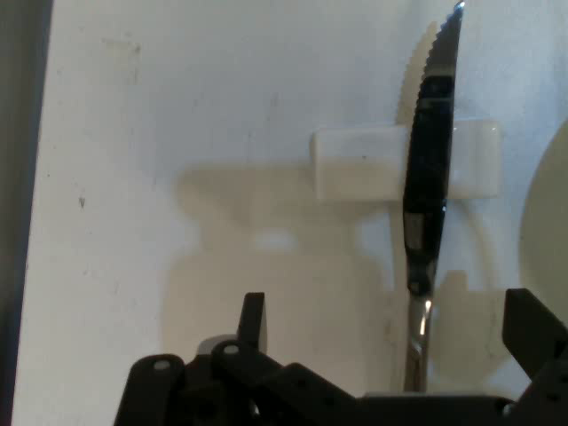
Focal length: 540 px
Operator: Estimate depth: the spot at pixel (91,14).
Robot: About 25.6 cm
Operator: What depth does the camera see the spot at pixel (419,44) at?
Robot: About 23.4 cm
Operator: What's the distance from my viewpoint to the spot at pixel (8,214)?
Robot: About 27.4 cm
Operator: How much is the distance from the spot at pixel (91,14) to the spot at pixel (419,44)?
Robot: About 15.3 cm
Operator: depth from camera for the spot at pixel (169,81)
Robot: About 25.3 cm
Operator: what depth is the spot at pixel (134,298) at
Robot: About 26.7 cm
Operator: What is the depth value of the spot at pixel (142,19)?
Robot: About 25.3 cm
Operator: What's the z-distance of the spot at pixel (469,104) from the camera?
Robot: About 23.3 cm
